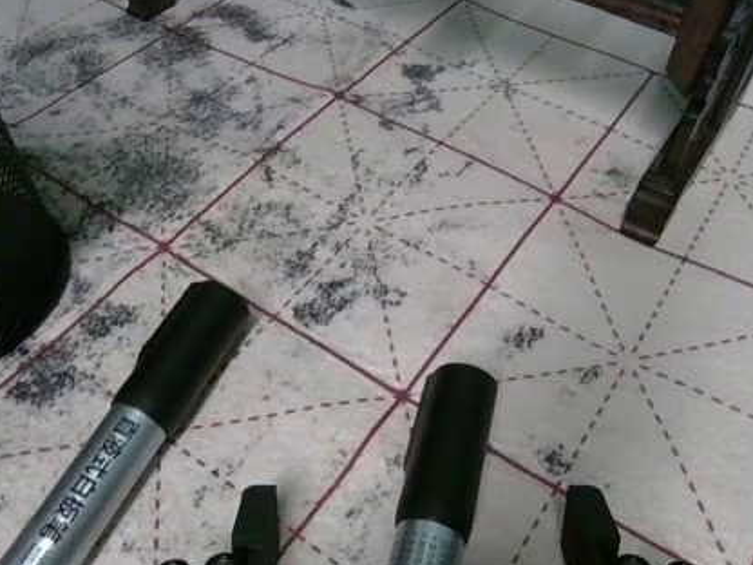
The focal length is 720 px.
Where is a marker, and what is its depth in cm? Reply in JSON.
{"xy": [198, 335], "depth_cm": 20.0}
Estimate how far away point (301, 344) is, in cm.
21.6
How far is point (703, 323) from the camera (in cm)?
22.1
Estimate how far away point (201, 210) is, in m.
0.25
